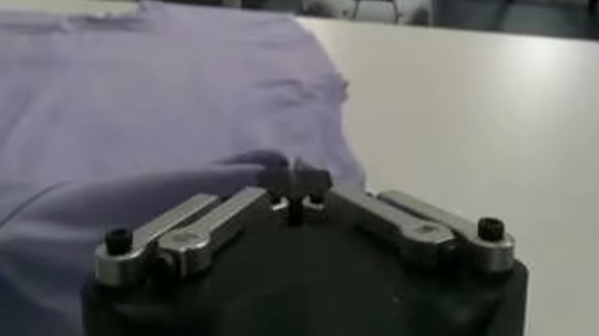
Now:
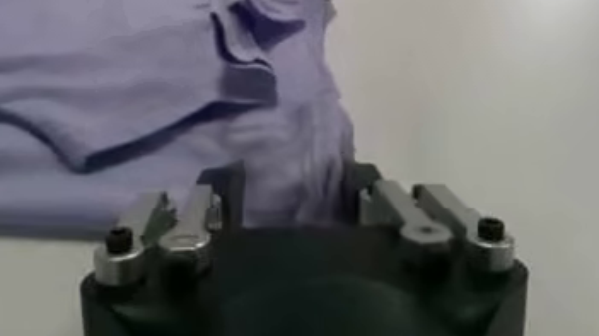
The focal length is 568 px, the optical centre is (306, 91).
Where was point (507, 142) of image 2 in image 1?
[454, 185]
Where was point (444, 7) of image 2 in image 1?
[422, 100]
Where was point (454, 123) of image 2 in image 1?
[423, 172]
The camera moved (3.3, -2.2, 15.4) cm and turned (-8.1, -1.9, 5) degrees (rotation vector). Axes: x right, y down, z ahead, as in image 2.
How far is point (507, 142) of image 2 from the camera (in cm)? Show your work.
Match in image 1: (454, 185)
Lens distortion: small
With the camera's turn undone = (454, 185) rotated by (8.1, 1.9, -5) degrees = (477, 90)
Parallax in y = 90 - 142 = -52 px
Pixels from centre = 90 - 91 = -1 px
Depth = (focal length · move down - pixels from centre · move ahead) / parallax = (568 · (-2.2) - (-1) · 15.4) / (-52) = (-1249.6 - (-15.4)) / (-52) = -1234.2 / (-52) = 23.7 cm
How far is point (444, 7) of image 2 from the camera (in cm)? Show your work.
Match in image 1: (422, 100)
Lens distortion: small
With the camera's turn undone = (422, 100) rotated by (8.1, 1.9, -5) degrees = (440, 8)
Parallax in x = 440 - 444 = -4 px, too small to triangulate
Depth ≈ 33.5 cm
